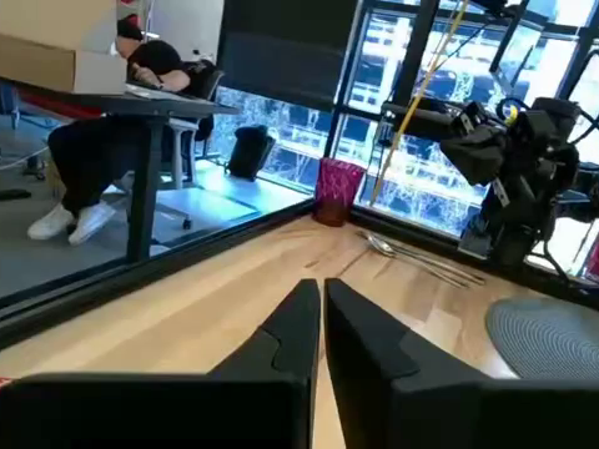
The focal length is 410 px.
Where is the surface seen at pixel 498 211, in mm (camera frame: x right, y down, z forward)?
(289, -19, 597)

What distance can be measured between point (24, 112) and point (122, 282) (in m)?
3.872

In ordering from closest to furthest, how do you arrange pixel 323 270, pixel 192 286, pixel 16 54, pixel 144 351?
pixel 144 351 → pixel 192 286 → pixel 323 270 → pixel 16 54

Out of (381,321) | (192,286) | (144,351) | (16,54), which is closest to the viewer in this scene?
(381,321)

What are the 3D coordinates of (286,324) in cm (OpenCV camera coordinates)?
(-0.3, 1.9, 7.7)

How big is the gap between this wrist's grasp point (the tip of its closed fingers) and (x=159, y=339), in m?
0.316

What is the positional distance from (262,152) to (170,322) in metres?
3.411

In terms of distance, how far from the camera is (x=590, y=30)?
275.6 centimetres

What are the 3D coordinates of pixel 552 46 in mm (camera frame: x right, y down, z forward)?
(1675, -1180, 2733)

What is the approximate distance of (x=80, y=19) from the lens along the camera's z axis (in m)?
1.004

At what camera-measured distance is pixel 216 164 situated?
12.739 feet

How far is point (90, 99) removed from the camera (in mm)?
1044

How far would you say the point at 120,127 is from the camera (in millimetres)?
1782

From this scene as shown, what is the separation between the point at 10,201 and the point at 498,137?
104.85 inches

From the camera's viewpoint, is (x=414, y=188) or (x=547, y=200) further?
(x=414, y=188)

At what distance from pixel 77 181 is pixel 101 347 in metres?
1.781

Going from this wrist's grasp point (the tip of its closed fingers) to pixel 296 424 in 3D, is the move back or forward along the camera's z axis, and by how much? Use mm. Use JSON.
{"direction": "back", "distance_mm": 74}

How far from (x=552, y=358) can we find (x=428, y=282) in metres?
0.191

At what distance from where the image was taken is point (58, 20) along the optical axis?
1009mm

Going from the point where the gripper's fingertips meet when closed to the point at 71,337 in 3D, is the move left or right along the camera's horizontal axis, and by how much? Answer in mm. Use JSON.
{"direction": "left", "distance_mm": 208}

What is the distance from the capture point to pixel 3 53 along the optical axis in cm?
99.8

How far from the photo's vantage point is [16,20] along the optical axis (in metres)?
1.019

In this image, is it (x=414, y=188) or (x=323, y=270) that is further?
(x=414, y=188)

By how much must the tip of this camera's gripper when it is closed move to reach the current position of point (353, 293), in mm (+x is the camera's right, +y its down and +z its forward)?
(7, -4, -14)

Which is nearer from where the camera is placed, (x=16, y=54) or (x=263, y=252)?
(x=263, y=252)

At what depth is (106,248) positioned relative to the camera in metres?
2.050

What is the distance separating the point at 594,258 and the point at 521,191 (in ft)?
8.678
